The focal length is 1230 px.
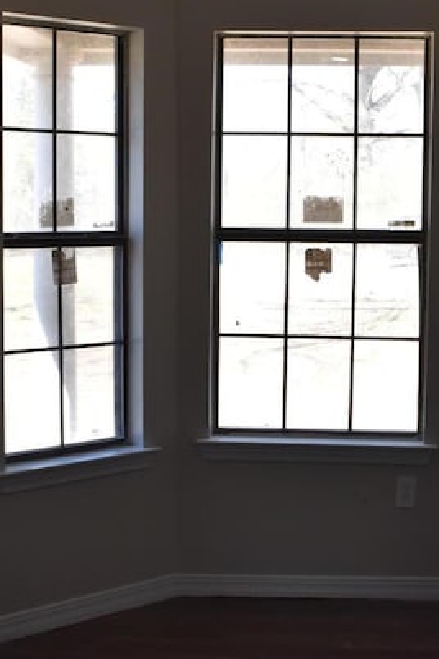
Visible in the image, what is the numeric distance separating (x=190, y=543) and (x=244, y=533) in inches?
8.9

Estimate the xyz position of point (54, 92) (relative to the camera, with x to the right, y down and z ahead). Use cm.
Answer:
(-61, -88, 460)

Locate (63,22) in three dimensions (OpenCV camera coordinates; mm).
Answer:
(-575, -1132, 4544)

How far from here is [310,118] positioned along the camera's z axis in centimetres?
489

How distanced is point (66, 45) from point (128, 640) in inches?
87.1

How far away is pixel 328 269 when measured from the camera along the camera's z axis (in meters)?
4.93

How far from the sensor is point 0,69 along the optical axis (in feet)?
14.4

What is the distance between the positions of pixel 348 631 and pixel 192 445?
96 cm

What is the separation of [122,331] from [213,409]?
1.62 ft

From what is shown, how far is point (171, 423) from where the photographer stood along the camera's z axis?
16.1 feet

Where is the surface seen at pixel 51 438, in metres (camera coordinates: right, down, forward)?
(-0.63, 0.41, 4.68)

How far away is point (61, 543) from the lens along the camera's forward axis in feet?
15.2

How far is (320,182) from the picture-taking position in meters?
4.91

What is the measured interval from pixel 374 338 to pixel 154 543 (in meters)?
1.21

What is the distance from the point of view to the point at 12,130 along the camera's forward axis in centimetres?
447

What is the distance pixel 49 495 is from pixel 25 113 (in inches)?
55.4

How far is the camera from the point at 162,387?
4892 mm

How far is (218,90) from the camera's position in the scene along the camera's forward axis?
193 inches
